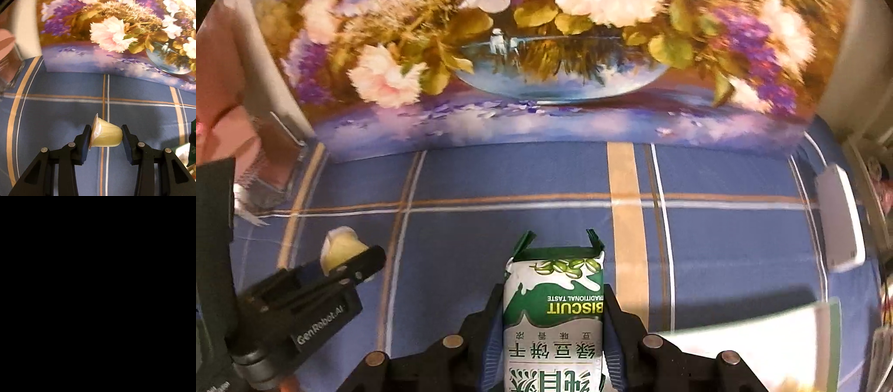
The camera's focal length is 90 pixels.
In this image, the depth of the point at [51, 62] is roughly 19.0 centimetres.
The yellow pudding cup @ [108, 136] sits 9.1 centimetres from the camera.
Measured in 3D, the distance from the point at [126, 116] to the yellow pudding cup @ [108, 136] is 9.4 centimetres.
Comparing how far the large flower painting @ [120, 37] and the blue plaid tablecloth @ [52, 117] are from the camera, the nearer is the large flower painting.
